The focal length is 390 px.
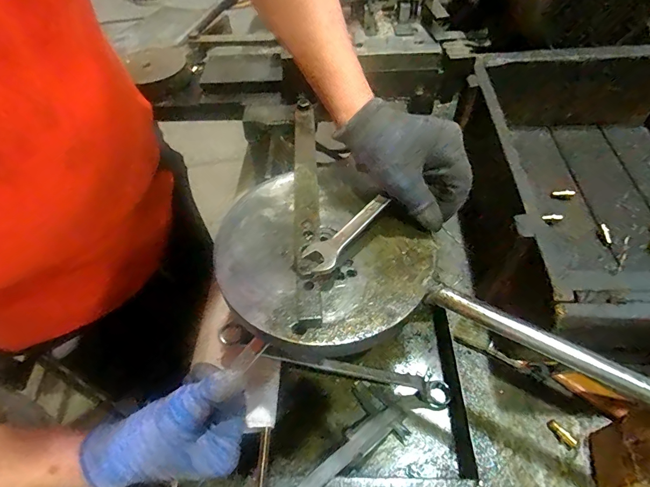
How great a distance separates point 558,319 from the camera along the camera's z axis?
0.299 m

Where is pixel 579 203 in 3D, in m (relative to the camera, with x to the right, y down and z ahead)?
(0.325, -0.050, 0.502)

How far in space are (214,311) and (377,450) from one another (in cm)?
23.6

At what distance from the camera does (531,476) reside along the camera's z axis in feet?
1.158

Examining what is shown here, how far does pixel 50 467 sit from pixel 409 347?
1.196ft

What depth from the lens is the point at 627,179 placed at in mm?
535

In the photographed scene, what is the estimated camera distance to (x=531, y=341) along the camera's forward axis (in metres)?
0.291

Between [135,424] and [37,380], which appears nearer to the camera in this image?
[135,424]

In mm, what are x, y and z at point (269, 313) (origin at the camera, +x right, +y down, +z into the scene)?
(-43, 54, 302)

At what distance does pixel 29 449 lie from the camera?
0.272 m

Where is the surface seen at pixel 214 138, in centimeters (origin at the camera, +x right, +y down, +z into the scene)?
(-52.6, -50.1, 187.1)

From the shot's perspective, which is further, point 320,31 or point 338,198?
point 338,198

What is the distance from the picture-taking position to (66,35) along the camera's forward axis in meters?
0.246

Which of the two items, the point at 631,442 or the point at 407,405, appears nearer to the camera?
the point at 631,442

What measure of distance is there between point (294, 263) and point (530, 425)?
0.912 ft

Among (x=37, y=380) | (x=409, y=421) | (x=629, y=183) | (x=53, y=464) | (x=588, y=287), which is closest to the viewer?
(x=53, y=464)

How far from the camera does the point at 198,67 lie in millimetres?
536

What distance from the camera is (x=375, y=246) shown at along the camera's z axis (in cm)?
33.9

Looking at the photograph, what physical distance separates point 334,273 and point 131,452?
0.633 feet

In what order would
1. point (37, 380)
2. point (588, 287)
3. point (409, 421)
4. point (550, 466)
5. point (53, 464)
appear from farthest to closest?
point (37, 380), point (409, 421), point (550, 466), point (588, 287), point (53, 464)

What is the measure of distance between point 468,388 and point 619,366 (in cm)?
15.9

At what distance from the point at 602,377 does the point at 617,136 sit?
0.458m

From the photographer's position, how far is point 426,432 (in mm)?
424
